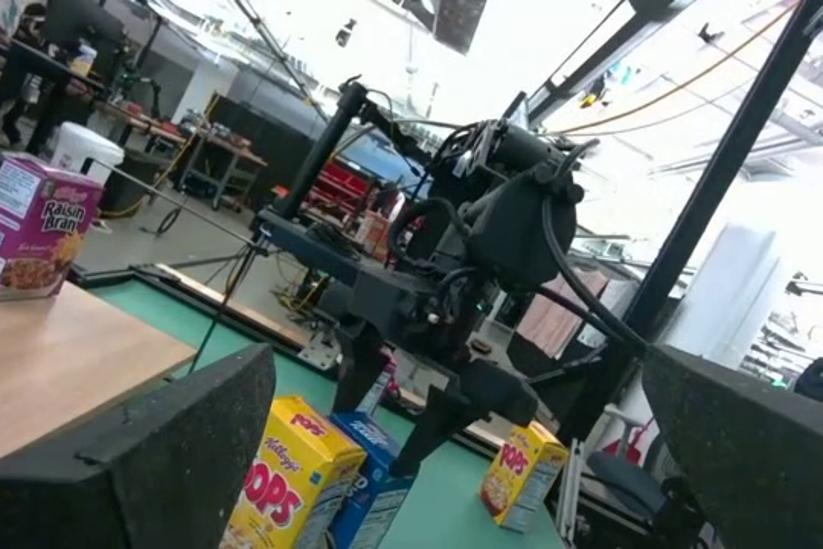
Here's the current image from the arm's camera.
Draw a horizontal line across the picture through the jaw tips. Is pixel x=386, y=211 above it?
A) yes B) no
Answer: A
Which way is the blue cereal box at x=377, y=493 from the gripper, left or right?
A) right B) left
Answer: B
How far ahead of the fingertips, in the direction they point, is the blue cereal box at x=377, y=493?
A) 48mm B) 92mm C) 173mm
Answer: C
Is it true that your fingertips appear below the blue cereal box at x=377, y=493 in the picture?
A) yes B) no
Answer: B
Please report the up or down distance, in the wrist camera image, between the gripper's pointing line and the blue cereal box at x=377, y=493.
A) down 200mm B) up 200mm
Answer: A
